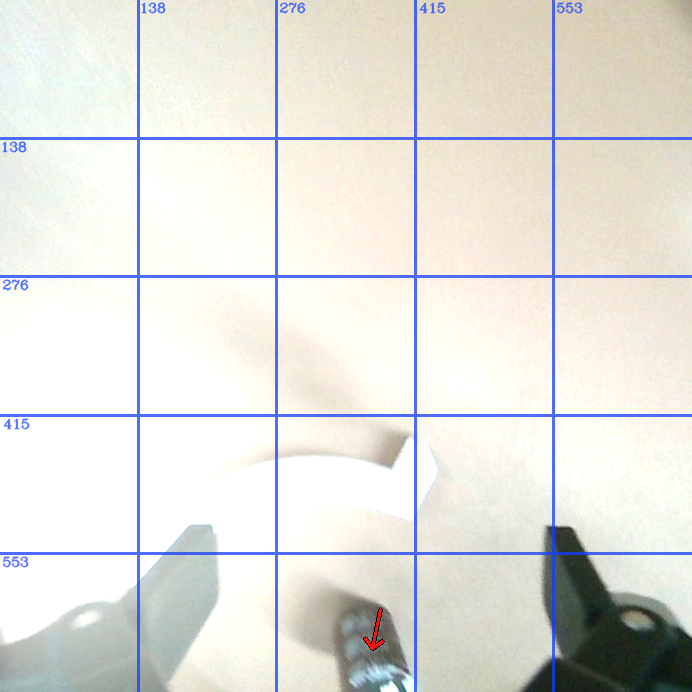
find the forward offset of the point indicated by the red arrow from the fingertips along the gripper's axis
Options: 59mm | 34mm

59mm

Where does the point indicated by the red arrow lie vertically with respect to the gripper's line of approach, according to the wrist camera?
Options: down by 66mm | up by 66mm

down by 66mm

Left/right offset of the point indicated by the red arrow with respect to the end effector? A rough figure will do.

Left by 7mm.

